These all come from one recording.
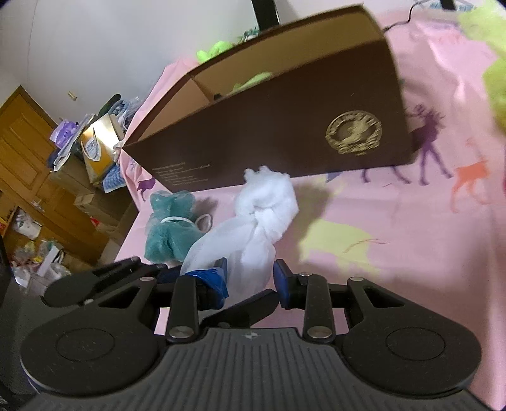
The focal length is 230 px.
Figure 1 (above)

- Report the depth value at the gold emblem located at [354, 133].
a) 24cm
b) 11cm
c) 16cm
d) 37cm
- c
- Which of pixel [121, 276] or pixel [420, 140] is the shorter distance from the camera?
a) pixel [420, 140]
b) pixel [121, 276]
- b
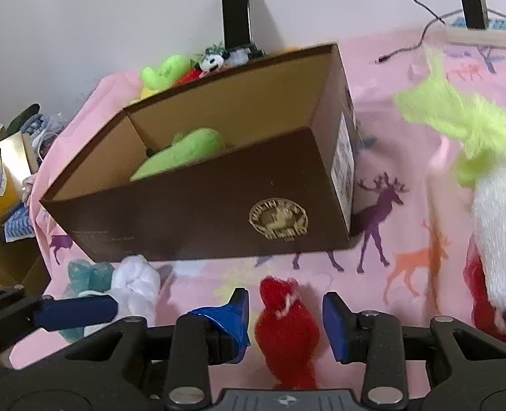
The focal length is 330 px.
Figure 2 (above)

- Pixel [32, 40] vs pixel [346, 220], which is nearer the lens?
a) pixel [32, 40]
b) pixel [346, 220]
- b
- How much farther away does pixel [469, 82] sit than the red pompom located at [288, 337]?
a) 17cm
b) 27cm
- a
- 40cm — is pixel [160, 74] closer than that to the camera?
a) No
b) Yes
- a
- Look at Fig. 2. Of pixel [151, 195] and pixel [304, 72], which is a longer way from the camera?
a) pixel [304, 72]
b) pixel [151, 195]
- a
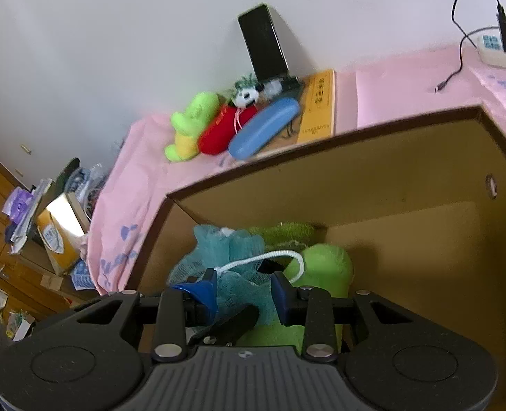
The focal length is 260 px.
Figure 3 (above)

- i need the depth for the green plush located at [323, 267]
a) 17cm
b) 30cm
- a
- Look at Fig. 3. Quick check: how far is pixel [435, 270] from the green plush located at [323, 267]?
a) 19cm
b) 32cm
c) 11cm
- c
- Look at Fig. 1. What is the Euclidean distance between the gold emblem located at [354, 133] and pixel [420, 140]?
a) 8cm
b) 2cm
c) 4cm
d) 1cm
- a
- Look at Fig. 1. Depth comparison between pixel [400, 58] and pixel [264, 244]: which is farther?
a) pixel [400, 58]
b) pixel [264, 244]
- a
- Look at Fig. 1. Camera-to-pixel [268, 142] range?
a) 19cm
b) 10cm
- a
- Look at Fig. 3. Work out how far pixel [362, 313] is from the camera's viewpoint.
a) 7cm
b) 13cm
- a
